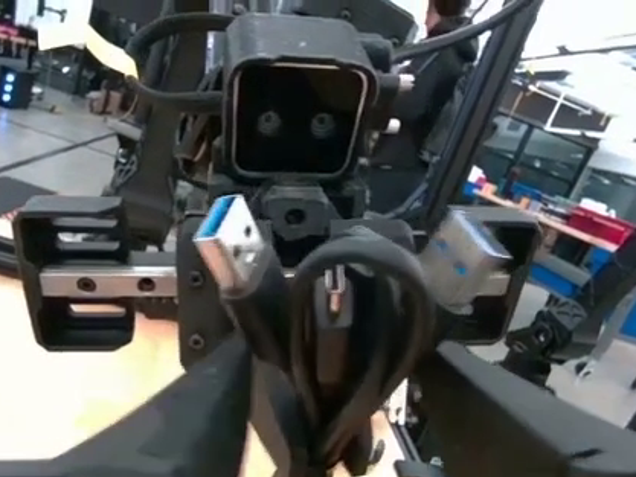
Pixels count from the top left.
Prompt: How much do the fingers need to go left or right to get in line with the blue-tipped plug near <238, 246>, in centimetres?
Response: 1.9 cm to the left

